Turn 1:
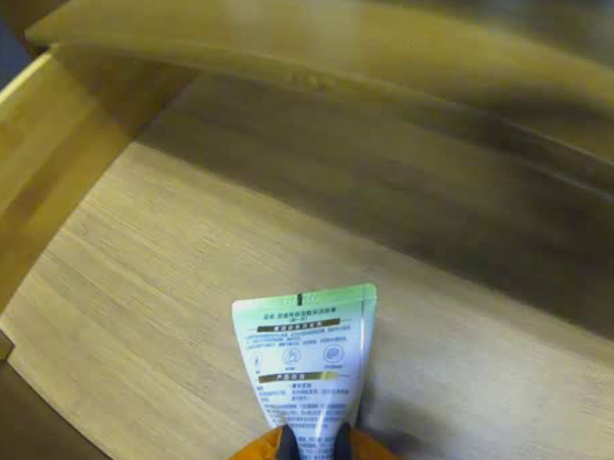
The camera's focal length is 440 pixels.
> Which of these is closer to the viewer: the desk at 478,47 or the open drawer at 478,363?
Should be the desk.
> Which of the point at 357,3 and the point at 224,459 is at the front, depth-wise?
Closer: the point at 357,3
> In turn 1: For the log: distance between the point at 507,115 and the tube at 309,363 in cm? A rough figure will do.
approx 10 cm
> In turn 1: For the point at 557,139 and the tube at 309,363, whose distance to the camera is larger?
the tube at 309,363
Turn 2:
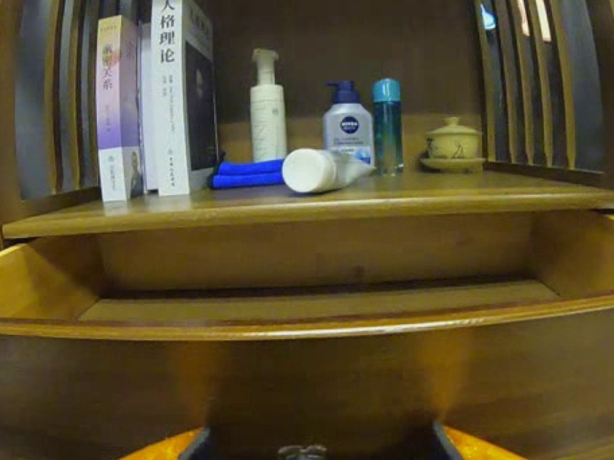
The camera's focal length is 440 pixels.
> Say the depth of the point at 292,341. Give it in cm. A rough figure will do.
The depth is 13 cm.
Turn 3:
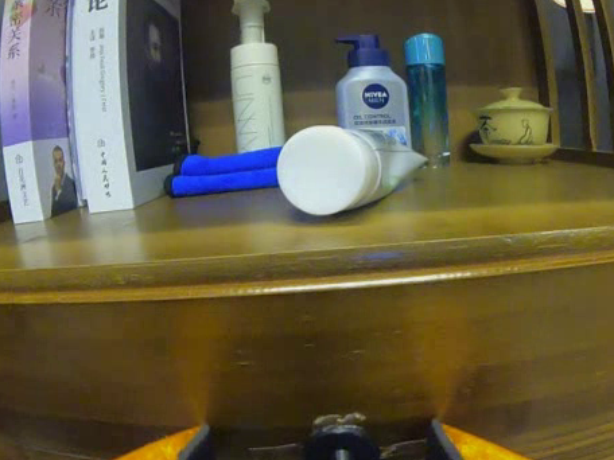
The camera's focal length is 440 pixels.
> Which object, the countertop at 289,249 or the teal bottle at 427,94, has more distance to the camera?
The teal bottle is more distant.
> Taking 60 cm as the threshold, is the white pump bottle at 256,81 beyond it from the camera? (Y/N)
N.
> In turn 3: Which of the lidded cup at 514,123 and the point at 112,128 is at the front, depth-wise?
The point at 112,128, by the look of it.
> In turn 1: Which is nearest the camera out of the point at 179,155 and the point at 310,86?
The point at 310,86, by the look of it.
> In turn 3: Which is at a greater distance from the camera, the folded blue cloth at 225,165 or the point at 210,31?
The point at 210,31 lies farther out.
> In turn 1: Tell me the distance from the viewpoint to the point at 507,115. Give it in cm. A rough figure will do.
I'd say 10 cm.
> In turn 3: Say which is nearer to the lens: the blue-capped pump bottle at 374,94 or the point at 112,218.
The point at 112,218 is nearer.
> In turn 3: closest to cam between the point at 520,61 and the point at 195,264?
The point at 195,264, by the look of it.
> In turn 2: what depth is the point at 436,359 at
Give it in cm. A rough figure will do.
The depth is 13 cm.
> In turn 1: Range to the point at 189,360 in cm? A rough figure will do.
It's about 20 cm away.
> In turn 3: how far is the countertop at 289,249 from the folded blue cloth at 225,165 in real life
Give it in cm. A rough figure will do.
They're about 20 cm apart.
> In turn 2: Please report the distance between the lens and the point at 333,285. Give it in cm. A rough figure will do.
47 cm from the camera.
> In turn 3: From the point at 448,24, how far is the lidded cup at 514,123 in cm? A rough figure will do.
Roughly 18 cm in a straight line.
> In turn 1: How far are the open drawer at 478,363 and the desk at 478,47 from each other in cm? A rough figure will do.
approx 15 cm
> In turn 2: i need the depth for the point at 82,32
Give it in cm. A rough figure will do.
44 cm from the camera.
